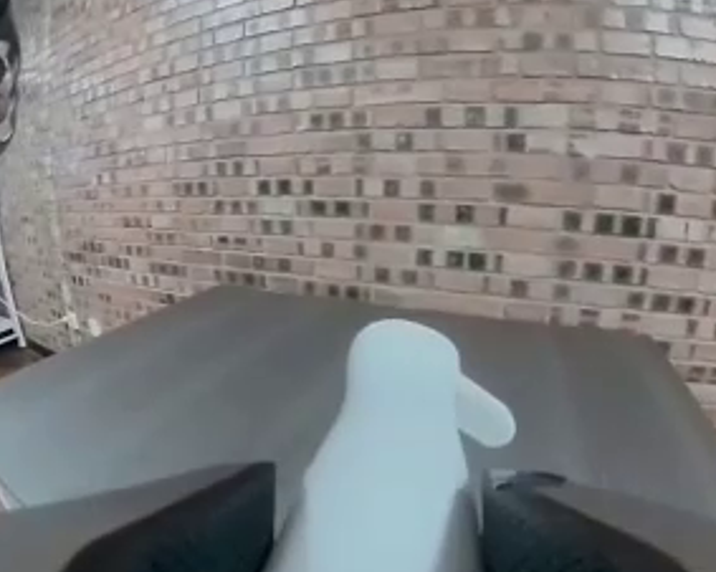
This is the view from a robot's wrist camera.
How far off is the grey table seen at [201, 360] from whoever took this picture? About 0.704 m from the camera.
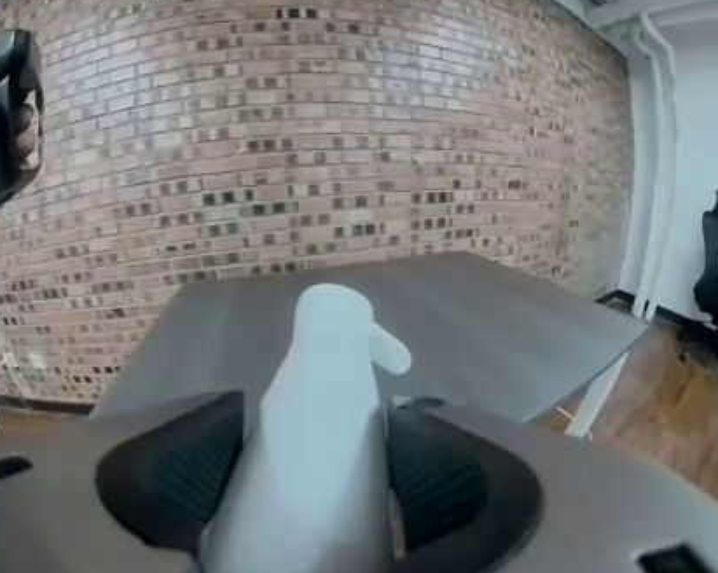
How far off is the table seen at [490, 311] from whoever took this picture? About 0.659 m from the camera.
